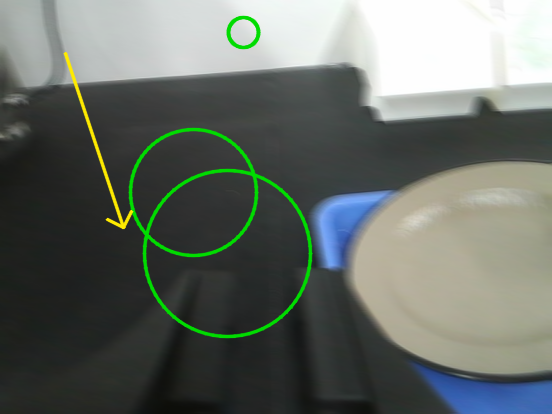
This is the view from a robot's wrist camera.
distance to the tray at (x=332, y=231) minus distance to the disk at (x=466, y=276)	91 millimetres
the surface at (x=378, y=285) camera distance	332 millimetres
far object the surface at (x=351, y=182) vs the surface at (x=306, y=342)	the surface at (x=351, y=182)
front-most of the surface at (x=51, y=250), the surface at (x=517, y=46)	the surface at (x=51, y=250)
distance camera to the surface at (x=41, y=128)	683 millimetres
